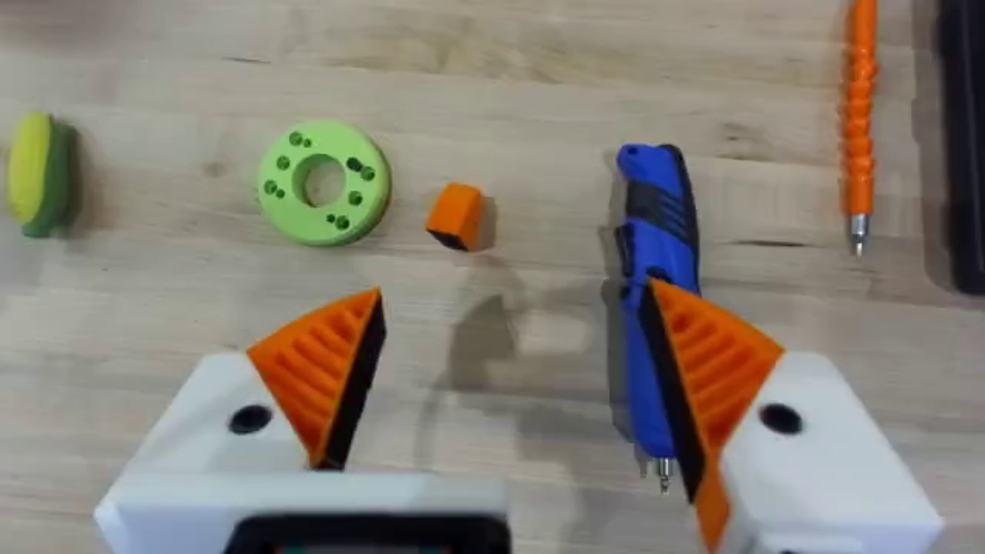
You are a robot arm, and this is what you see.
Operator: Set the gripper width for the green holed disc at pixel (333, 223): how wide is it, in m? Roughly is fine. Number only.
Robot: 0.09
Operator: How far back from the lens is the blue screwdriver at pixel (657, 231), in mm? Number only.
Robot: 363
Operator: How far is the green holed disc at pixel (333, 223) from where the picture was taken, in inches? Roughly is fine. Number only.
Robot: 15
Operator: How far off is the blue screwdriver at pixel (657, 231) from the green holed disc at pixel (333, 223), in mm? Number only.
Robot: 220
